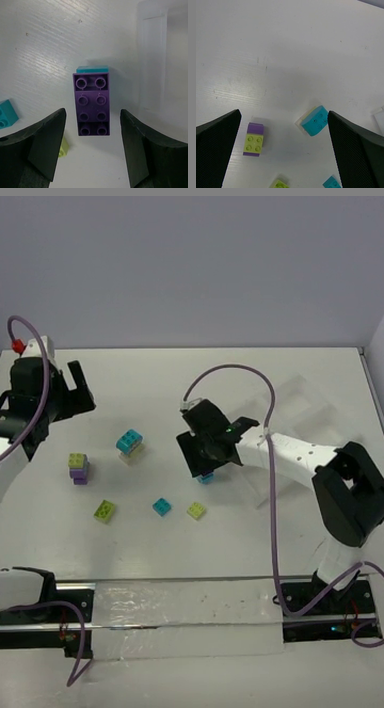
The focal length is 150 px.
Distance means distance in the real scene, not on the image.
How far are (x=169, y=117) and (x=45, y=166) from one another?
0.535 ft

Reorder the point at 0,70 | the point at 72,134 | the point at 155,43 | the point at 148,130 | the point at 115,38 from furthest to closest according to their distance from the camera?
1. the point at 72,134
2. the point at 0,70
3. the point at 115,38
4. the point at 155,43
5. the point at 148,130

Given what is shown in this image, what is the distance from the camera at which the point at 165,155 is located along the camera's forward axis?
0.05m

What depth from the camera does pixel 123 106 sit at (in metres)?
0.20

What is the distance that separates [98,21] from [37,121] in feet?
0.49

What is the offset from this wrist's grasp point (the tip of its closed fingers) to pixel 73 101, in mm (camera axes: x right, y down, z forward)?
(-24, -8, 48)

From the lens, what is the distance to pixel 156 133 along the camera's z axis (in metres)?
0.09

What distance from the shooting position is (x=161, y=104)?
185mm

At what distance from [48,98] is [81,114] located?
7.7cm

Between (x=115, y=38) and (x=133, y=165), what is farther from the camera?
(x=115, y=38)

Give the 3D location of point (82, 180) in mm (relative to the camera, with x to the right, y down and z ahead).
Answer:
(-18, 136, 243)

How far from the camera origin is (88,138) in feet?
0.70

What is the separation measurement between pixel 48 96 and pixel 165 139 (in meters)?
0.15

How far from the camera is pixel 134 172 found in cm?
8.9

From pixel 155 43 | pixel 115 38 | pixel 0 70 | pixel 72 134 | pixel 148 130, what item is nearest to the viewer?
pixel 148 130

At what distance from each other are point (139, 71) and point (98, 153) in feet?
0.43

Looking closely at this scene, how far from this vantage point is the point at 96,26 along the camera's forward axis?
0.543 feet

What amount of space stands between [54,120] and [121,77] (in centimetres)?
10.0

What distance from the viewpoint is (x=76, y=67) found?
7.18 inches

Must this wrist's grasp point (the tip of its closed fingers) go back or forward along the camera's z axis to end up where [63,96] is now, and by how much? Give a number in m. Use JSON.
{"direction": "forward", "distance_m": 0.047}

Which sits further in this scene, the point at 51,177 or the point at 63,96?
the point at 63,96

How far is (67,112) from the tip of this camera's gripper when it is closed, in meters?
0.06

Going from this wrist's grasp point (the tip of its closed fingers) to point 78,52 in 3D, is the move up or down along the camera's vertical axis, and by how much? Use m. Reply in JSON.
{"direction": "up", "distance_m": 0.065}

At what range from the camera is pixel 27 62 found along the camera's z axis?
184 mm

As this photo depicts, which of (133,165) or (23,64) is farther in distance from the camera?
(23,64)

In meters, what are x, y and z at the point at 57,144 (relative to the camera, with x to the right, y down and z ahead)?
(-0.029, 0.039, 0.121)

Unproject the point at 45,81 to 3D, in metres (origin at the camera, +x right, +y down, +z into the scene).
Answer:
(-0.059, -0.016, 0.191)
